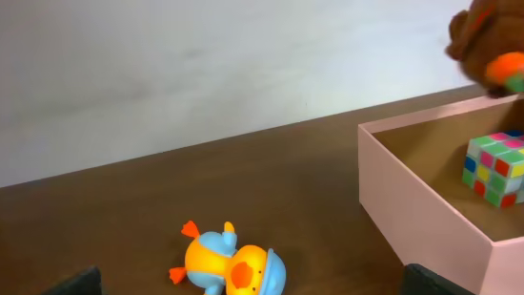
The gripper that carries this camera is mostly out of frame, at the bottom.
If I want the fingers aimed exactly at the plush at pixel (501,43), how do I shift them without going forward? right: 16.0 cm and up: 6.0 cm
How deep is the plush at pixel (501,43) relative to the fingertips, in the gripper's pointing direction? 14.6 cm
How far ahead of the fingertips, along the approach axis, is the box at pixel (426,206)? 12.8 cm
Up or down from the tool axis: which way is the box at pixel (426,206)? down
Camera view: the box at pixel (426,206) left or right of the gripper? right
